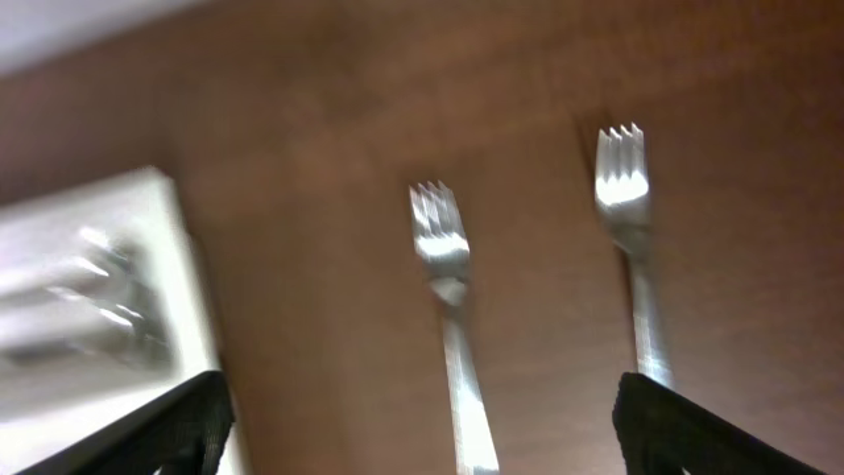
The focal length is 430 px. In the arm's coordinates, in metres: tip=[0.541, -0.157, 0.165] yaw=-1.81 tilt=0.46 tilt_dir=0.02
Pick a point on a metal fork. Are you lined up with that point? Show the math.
Metal fork: pixel (441, 242)
Spot straight below the gripper: (454, 298)
Gap right in the picture ≈ -0.008 m
Gap up in the picture ≈ 0.034 m
Picture right, in the arm's axes = (cos(yaw), sin(yaw)) = (cos(-1.81), sin(-1.81)) = (-0.237, -0.972)
Picture up, in the arm's axes = (-sin(yaw), cos(yaw)) = (0.972, -0.237)
Move = gap right * picture right + gap up * picture up = -0.008 * (-0.237, -0.972) + 0.034 * (0.972, -0.237) = (0.035, 0.000) m
Goal = tip + move = (0.541, -0.157) + (0.035, 0.000) = (0.576, -0.157) m
Distance to move = sqrt(0.035^2 + 0.000^2) = 0.035 m
Lined up (within 0.02 m)? 0.035 >= 0.02, so no
